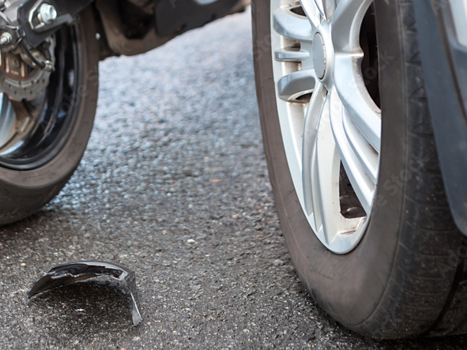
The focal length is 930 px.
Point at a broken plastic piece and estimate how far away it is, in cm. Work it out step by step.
Position in the image: (89, 273)
Opposite edges: (38, 279), (135, 285)
Size in pixels = sqrt((135 - 38)^2 + (285 - 279)^2) = 97 px
Physical size ≈ 13.1 cm
Depth = focal length * physical size / size in pixels = 930 * 13.1 / 97 = 125.6 cm
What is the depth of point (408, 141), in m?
0.983
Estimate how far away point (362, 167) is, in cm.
111.3
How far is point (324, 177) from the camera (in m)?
1.208
